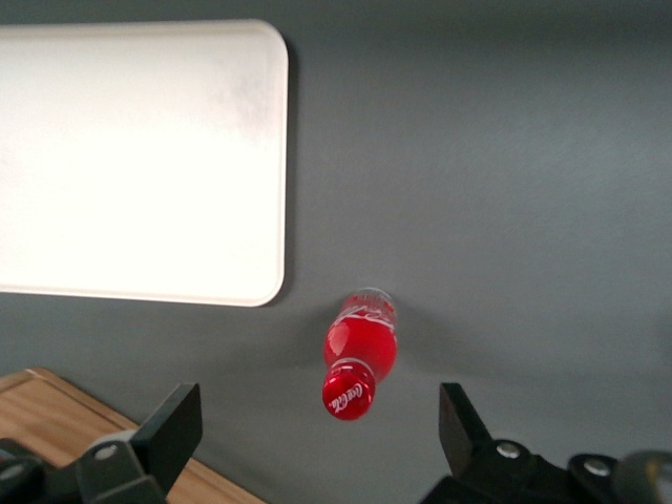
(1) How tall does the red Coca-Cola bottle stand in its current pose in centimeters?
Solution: Roughly 18.3 cm.
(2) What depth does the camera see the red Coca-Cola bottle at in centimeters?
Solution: Roughly 25.5 cm.
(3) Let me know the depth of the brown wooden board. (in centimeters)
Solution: Roughly 38.4 cm.
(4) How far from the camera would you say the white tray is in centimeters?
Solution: Roughly 40.6 cm.
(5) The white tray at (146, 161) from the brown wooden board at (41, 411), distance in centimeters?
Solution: Roughly 26.2 cm.
